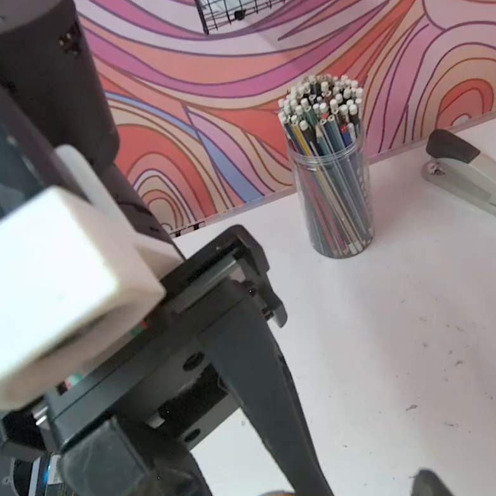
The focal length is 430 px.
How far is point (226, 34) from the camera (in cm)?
54.1
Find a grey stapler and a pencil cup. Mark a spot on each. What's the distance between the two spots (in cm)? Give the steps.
Grey stapler: pixel (459, 169), depth ≈ 52.5 cm
Pencil cup: pixel (332, 177), depth ≈ 44.9 cm
Offset in the image plane ≈ 16.6 cm
Depth offset = 52.5 − 44.9 = 7.6 cm
Straight-line distance = √(offset in the image plane² + depth offset²) = √(16.6² + 7.6²) = 18.3 cm
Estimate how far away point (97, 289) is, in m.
0.07
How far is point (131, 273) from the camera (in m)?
0.08
